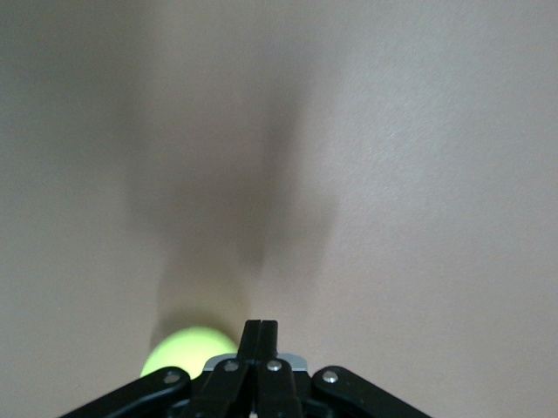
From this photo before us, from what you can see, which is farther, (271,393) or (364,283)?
(364,283)

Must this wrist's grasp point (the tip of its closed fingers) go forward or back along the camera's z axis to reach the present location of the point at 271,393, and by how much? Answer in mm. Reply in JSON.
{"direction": "back", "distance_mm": 66}

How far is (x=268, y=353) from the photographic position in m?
0.13

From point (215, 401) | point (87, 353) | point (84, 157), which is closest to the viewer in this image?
point (215, 401)

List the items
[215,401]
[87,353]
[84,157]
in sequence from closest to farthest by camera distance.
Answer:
[215,401] < [84,157] < [87,353]

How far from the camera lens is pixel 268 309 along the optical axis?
20.4 cm

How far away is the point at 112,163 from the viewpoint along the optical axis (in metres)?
0.18

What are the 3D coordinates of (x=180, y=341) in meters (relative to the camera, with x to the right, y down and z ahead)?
(-0.059, 0.075, 0.196)

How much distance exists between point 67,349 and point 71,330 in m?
0.02

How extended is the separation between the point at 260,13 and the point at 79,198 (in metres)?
0.14

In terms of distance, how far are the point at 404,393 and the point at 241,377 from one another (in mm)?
155

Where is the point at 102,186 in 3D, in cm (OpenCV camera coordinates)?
(-9.8, -1.4, 18.4)

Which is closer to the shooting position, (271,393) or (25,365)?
(271,393)

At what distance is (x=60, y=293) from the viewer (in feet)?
0.68

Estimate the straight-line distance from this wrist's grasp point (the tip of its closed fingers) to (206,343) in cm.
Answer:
4.9

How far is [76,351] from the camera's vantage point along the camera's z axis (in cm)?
22.1

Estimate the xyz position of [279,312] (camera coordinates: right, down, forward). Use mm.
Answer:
(-1, 60, 205)

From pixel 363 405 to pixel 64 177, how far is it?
0.18 metres

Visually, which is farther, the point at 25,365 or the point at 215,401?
the point at 25,365

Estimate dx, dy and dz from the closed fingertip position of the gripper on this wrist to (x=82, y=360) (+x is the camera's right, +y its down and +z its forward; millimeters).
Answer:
(-123, 36, 59)

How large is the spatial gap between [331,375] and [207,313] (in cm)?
11.7

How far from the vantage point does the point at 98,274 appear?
20.1 centimetres

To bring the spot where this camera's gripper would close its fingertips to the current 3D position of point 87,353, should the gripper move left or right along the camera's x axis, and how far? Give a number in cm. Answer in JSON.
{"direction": "left", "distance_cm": 11.8}

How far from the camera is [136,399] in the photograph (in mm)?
99

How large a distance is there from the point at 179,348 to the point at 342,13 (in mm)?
193

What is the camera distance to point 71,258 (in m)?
0.20

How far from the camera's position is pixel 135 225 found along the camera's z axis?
190 mm
